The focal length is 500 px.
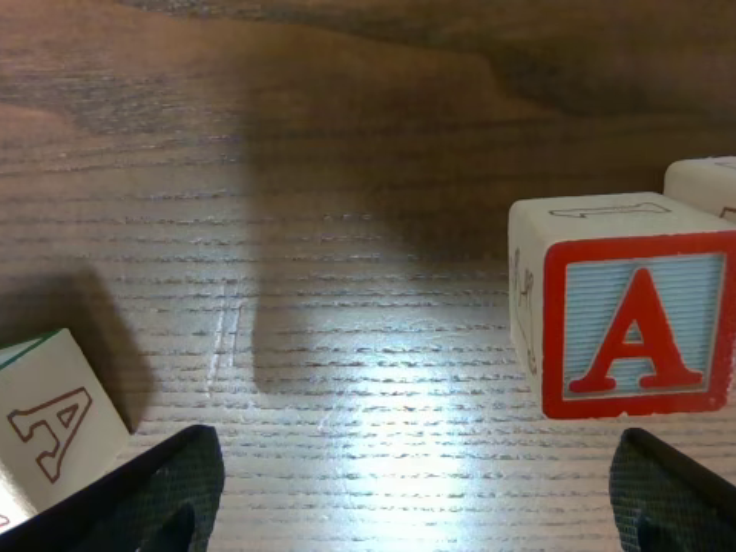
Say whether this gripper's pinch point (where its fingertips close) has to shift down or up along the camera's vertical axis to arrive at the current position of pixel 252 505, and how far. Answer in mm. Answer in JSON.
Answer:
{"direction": "down", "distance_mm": 23}

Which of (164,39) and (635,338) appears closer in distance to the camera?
(635,338)

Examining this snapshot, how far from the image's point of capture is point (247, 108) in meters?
0.094

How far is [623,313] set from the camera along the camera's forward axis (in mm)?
69

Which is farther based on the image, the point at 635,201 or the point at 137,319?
the point at 137,319

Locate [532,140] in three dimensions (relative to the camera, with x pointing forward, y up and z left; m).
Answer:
(0.091, 0.025, -0.031)

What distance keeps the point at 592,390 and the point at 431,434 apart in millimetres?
50

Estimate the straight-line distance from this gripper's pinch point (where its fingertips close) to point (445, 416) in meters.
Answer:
0.020

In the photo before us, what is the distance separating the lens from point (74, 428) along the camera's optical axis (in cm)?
10.5

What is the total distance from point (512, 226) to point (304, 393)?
0.193ft

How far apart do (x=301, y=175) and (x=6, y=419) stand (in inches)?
2.66

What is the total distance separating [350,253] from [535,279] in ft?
0.133

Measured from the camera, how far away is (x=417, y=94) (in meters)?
0.090

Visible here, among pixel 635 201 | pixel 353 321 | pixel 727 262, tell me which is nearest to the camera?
pixel 727 262

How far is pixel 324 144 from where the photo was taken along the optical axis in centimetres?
9.5

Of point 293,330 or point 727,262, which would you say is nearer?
point 727,262

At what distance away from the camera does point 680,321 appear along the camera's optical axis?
0.224 feet

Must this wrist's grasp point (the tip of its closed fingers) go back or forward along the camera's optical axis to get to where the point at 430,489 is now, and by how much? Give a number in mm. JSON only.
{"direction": "forward", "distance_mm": 25}

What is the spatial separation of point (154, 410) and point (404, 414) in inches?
2.26

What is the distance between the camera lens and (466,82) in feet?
0.291

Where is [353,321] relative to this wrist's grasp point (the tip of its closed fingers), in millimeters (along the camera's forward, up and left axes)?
(12, 24, 10)

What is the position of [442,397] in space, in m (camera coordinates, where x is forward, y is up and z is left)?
(0.111, -0.027, -0.017)

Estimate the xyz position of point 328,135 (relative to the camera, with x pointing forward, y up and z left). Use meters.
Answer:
(0.094, 0.026, 0.007)

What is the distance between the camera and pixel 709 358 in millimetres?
70

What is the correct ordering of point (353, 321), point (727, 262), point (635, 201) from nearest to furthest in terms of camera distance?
point (727, 262), point (635, 201), point (353, 321)

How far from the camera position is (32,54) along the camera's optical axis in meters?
0.095
